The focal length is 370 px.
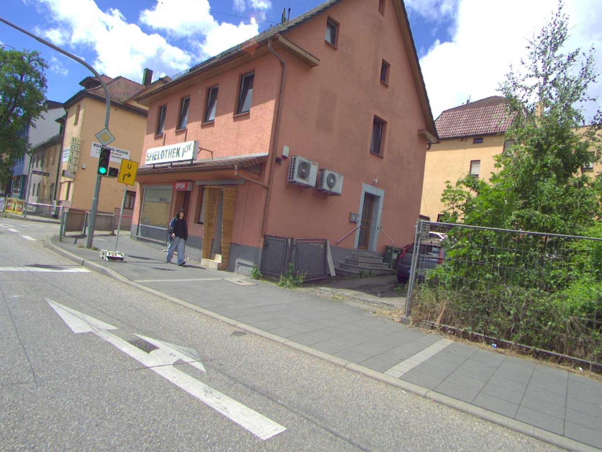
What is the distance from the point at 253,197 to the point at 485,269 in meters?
6.65

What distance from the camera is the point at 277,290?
30.1 feet

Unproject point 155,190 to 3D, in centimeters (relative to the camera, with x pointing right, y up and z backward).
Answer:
(-628, 148, -1656)

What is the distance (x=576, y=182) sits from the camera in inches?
287

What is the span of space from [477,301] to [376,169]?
8.47 meters

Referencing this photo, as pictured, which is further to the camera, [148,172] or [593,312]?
[148,172]

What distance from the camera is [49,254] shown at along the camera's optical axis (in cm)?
1087

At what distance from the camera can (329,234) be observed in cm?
1264

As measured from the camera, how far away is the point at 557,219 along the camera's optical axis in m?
6.99

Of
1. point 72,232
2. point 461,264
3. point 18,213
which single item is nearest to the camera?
point 461,264

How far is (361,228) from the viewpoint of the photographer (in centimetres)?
1405

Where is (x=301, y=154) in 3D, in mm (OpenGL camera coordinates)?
(28, 2139, -11619)

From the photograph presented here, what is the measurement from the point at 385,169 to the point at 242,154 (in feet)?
19.3

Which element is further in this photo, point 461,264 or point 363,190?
point 363,190

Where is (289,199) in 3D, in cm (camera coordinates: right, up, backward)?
(-35, 79, -1133)

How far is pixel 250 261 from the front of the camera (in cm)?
1075

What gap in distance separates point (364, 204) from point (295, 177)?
401 cm

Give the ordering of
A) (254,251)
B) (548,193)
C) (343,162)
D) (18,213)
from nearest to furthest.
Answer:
(548,193), (254,251), (343,162), (18,213)

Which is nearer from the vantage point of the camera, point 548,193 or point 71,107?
point 548,193

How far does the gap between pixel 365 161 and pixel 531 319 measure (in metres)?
8.76

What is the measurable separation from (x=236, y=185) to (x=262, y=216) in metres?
1.60

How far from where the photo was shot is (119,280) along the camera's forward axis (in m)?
8.16

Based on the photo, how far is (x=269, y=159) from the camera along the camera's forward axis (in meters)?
10.8
